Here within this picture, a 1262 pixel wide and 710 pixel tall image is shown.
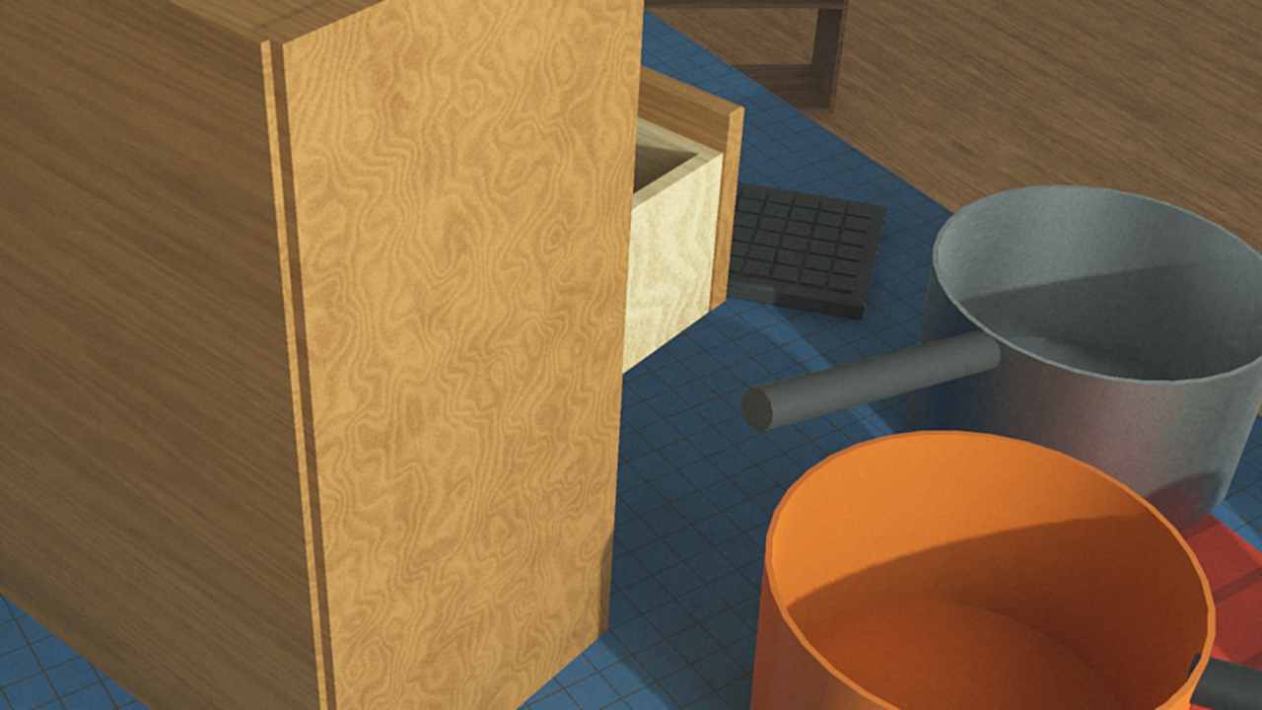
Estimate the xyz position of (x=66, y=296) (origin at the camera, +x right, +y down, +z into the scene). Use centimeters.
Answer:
(-22.8, -2.4, 68.4)

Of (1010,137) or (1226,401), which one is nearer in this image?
(1226,401)

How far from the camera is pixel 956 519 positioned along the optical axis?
2.854 ft

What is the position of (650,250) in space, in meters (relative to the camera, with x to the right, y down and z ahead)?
(0.009, -0.049, 0.797)

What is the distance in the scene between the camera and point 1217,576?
0.93 meters

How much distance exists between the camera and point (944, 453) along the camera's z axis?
2.774 ft

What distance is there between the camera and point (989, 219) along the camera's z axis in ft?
3.39

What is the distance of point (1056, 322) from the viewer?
1.09 meters

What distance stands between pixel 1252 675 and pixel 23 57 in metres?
0.55

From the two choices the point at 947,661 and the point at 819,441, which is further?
the point at 819,441

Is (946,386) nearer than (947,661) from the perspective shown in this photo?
No

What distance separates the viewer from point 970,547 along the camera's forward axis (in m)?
0.88

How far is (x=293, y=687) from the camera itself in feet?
2.34

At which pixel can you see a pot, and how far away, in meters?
(1083,314), 1.088 meters

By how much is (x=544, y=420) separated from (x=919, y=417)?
334mm

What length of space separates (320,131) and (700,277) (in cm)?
32.6

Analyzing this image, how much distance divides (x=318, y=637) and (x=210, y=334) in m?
0.14

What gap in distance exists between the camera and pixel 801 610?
86.7 centimetres
